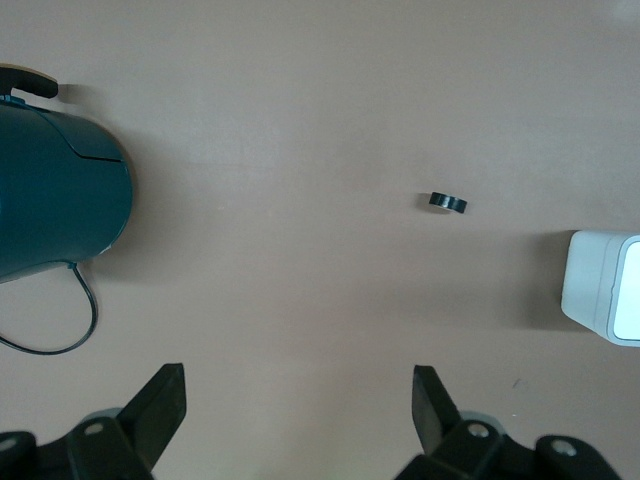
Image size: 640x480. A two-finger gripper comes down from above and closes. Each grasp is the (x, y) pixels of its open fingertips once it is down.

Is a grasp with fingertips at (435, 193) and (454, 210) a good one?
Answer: No

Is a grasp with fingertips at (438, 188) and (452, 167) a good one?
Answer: No

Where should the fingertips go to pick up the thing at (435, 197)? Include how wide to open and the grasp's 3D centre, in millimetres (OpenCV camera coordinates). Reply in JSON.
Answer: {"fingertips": [[440, 214], [448, 189]], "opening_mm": 38, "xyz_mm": [185, -64, 589]}

